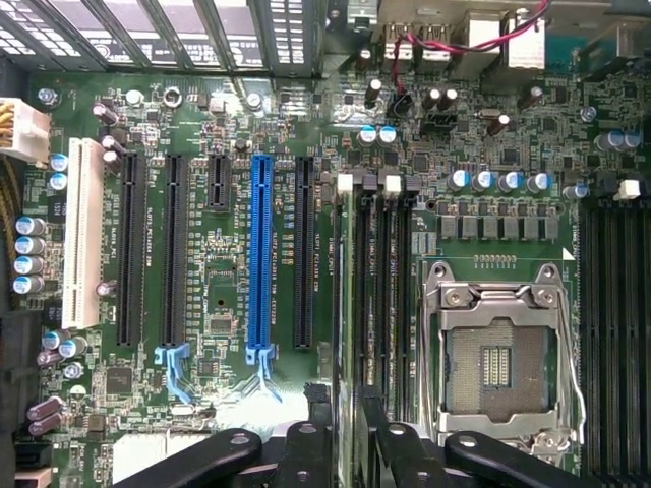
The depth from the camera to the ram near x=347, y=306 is 19 centimeters.
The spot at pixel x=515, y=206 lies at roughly 20 centimeters from the camera.
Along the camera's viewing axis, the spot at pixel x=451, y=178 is 19 centimeters out.
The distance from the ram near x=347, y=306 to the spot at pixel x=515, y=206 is 10 centimeters.
